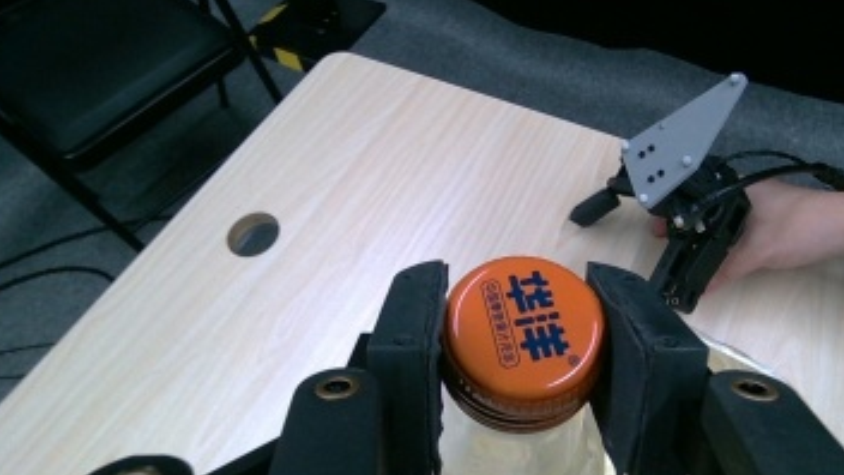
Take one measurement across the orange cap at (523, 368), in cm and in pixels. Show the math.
Physical size ≈ 3.1 cm
Endpoints: (523, 257), (523, 430)
Apparent size = 430 − 257 = 173 px
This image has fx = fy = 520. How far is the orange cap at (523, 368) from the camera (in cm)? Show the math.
Distance = focal length × physical size / apparent size = 520 × 3.1 / 173 = 9.3 cm
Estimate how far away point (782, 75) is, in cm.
122.5
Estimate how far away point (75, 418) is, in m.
0.404
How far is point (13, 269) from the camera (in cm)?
124.3
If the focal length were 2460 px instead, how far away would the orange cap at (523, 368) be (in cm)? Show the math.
Distance = focal length × physical size / apparent size = 2460 × 3.1 / 173 = 44.1 cm
